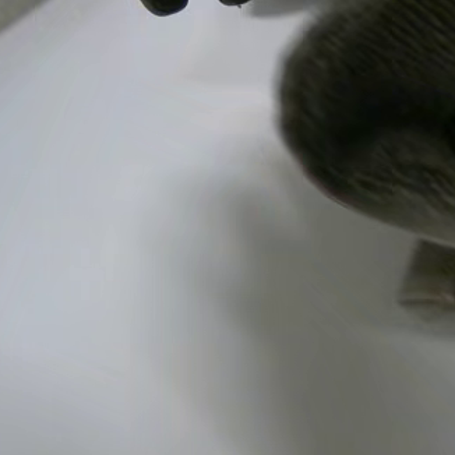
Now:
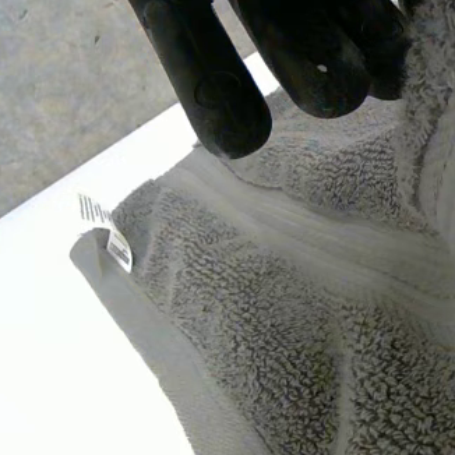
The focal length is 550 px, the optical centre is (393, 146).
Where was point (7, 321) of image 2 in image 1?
out of view
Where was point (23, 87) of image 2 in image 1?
out of view
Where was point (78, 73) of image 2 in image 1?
out of view
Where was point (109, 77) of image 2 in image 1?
out of view
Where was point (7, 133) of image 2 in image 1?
out of view
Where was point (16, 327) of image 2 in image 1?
out of view
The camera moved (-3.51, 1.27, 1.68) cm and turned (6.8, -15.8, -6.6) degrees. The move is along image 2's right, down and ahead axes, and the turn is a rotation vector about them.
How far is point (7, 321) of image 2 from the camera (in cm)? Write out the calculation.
Match in image 1: out of view, so can't triangulate
Depth by eye ≈ 40.4 cm
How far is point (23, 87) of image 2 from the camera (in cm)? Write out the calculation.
Match in image 1: out of view, so can't triangulate
Depth by eye ≈ 54.3 cm
